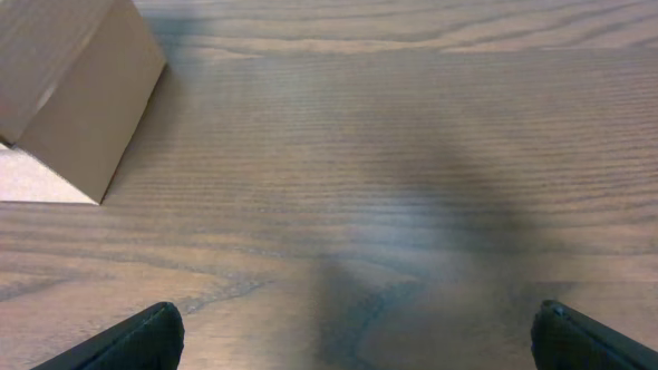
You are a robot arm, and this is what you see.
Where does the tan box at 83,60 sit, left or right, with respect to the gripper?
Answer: left
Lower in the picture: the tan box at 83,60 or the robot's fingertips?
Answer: the robot's fingertips
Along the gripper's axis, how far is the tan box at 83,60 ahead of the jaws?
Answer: 5.7 in
